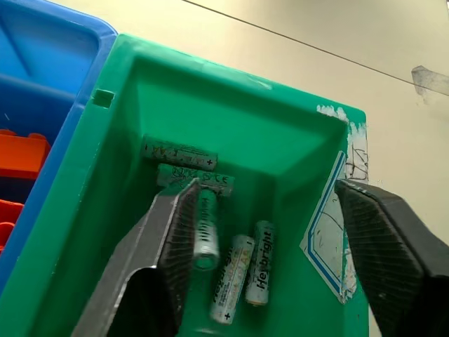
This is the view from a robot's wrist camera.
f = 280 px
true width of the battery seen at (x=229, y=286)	0.6 in
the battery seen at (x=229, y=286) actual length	2.0 in
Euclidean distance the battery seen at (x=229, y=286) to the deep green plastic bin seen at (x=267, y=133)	3.6 in
